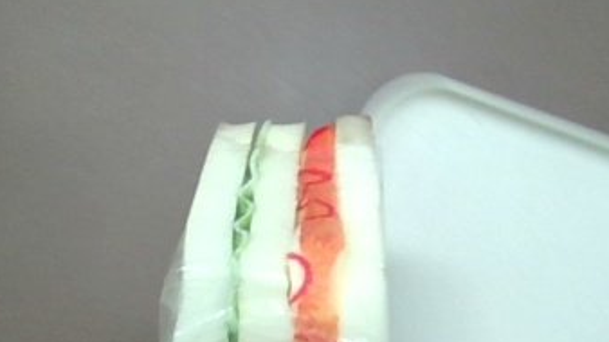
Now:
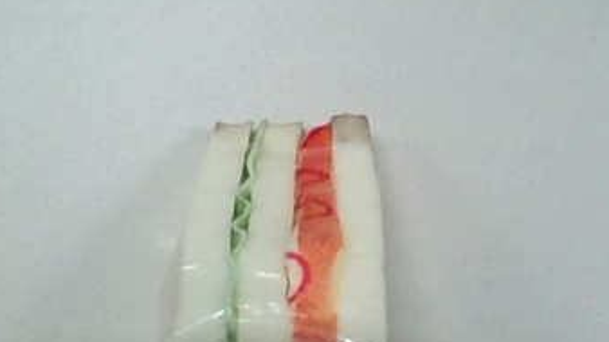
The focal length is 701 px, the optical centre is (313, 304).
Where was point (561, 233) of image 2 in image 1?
out of view
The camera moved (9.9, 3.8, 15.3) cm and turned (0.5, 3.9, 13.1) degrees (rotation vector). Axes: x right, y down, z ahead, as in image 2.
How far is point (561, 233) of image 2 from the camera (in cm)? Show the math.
Match in image 1: out of view, so can't triangulate
Estimated depth ≈ 22.4 cm
